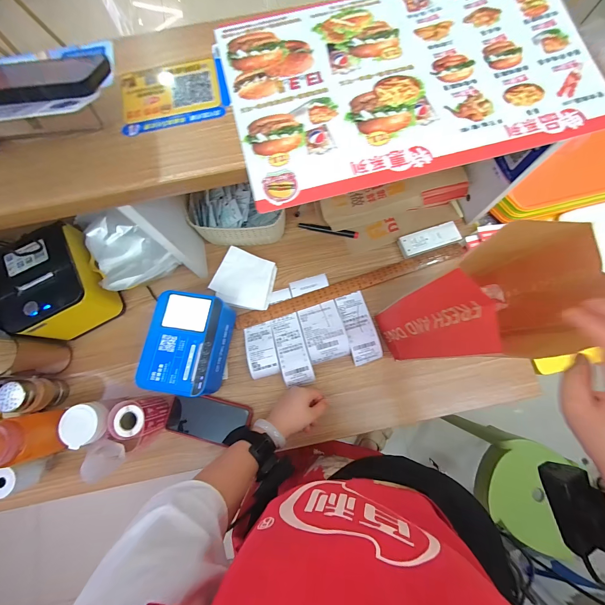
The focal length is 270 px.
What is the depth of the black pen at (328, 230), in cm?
59.4
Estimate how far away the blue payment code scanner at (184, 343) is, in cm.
50.0
